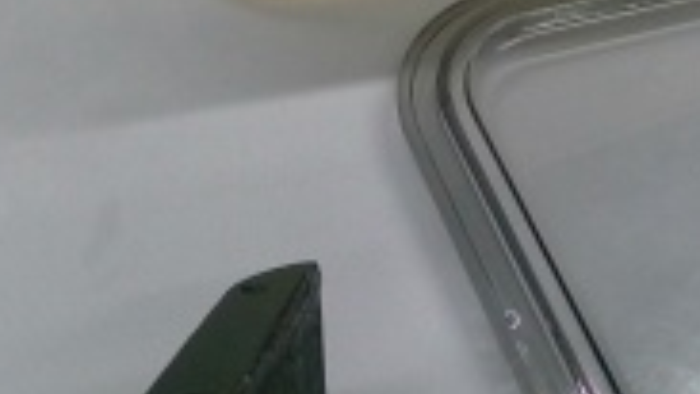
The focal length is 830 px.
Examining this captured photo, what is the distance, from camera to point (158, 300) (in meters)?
0.130

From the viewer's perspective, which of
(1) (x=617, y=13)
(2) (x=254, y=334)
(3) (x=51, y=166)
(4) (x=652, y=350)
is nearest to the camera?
(2) (x=254, y=334)

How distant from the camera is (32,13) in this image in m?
0.167

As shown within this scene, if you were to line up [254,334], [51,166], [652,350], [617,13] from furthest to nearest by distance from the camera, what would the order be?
1. [617,13]
2. [51,166]
3. [652,350]
4. [254,334]

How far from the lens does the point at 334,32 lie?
163 mm

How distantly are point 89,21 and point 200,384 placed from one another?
0.366ft

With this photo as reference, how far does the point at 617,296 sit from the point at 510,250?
19mm

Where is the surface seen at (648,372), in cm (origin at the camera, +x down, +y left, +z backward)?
(2.7, -4.5, -12.0)

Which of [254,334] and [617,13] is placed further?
[617,13]

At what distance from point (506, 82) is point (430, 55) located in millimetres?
15

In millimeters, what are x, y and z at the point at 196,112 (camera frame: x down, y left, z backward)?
(-14, 26, -152)

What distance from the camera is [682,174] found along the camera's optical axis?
0.467 feet

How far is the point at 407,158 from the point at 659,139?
46 millimetres

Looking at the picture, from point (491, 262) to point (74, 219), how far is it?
0.067 meters

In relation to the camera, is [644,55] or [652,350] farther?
[644,55]

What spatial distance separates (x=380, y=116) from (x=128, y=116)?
44 millimetres

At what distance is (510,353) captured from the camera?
0.123 meters

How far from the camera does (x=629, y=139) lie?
0.481ft

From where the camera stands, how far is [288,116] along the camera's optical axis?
15.1cm

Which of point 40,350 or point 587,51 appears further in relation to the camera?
point 587,51

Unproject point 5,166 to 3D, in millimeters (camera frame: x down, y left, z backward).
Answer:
(-5, 56, -146)

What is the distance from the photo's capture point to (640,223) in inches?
5.37

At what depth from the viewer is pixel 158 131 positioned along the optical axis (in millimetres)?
150
